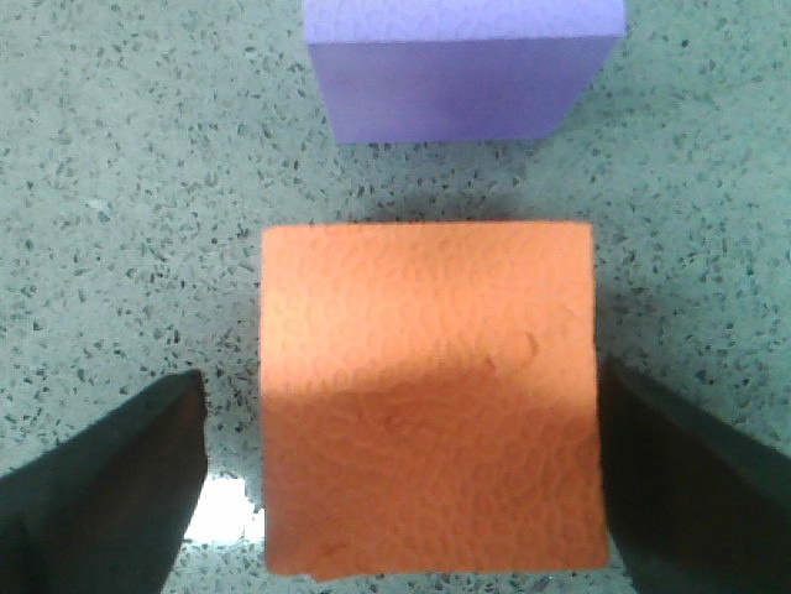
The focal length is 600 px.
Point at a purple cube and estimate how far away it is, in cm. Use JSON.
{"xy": [408, 68], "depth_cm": 12.5}
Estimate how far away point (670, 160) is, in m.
0.171
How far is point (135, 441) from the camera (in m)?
0.082
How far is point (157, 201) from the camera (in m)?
0.171
